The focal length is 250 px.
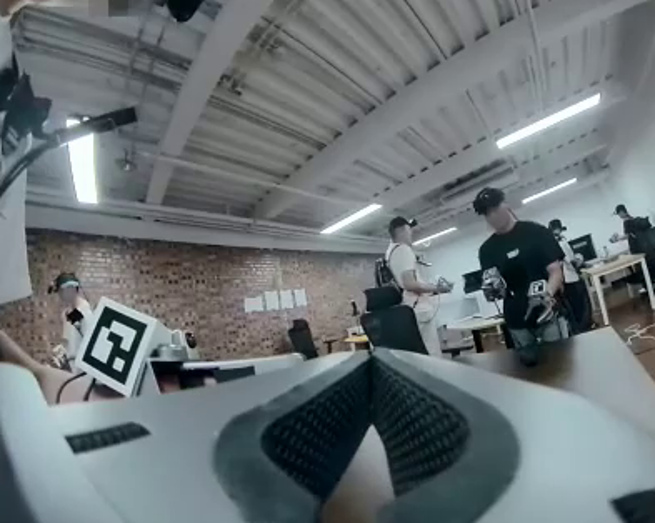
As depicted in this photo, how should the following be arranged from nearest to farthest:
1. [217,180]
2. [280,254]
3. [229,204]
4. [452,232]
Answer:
[217,180]
[229,204]
[280,254]
[452,232]

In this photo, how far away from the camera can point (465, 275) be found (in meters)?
5.271

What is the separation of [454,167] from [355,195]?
1714mm

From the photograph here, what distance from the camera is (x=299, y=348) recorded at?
379.5cm

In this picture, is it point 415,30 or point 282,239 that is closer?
point 415,30

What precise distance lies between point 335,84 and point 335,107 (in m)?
0.287

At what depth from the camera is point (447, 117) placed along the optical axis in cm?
241.6

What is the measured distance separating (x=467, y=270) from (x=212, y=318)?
5173 millimetres

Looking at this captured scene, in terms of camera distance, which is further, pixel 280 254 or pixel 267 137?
pixel 280 254

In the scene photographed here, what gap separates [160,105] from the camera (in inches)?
71.20

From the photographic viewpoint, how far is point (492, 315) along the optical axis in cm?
202.7

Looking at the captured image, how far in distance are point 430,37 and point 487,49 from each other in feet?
1.608

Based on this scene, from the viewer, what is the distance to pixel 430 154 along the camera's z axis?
3181mm

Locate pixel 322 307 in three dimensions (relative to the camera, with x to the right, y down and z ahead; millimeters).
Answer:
(-102, 877, 4849)

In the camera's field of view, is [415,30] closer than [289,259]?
Yes

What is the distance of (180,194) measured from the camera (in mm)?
3325

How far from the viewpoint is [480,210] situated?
1.196 m

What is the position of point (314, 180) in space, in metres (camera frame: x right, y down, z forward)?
(-0.175, -0.966, 2.931)

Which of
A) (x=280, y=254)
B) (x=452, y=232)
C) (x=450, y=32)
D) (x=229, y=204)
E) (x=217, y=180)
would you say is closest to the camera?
(x=450, y=32)

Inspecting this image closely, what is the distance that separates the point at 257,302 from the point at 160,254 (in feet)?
5.173

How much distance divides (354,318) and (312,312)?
1.087 m

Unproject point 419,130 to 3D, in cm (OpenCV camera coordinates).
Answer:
(108.4, -158.1, 263.8)

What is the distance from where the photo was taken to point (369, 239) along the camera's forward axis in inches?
215.24
